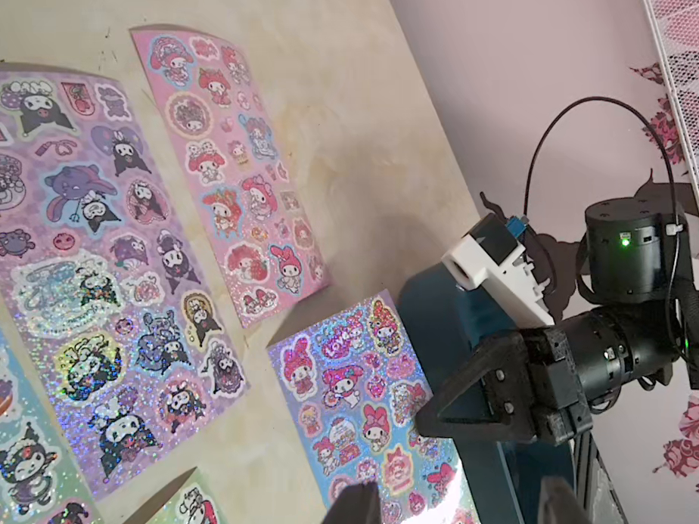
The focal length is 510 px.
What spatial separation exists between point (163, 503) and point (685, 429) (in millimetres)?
753

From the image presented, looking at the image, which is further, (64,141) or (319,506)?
(319,506)

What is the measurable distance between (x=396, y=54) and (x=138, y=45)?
14.21 inches

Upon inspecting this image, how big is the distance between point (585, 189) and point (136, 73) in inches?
22.32

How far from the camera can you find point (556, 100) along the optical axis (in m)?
0.63

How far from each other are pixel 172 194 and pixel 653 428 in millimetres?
759

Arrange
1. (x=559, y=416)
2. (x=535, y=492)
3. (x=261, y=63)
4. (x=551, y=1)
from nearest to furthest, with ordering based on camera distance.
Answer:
(x=559, y=416) < (x=261, y=63) < (x=535, y=492) < (x=551, y=1)

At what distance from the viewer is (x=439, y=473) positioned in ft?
1.15

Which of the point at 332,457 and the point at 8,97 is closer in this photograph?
the point at 8,97

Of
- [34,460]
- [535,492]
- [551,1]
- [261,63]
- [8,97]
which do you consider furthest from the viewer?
[551,1]

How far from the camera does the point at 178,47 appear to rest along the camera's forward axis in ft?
1.08

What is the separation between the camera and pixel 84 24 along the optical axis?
11.26 inches

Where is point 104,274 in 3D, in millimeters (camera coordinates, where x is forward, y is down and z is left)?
(255, 4, 105)

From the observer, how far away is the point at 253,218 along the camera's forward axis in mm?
336

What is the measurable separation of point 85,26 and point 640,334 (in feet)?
1.26

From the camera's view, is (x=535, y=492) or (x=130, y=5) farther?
(x=535, y=492)

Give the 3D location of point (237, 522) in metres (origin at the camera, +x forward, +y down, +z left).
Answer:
(0.276, 0.119, 0.051)

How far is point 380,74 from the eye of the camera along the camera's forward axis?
1.786 feet

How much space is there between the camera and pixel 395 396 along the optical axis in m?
0.35

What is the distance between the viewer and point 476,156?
2.331 feet

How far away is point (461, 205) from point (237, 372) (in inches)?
15.96

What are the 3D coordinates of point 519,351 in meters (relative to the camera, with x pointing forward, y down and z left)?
(0.335, 0.057, -0.118)

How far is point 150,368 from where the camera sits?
26.0 centimetres
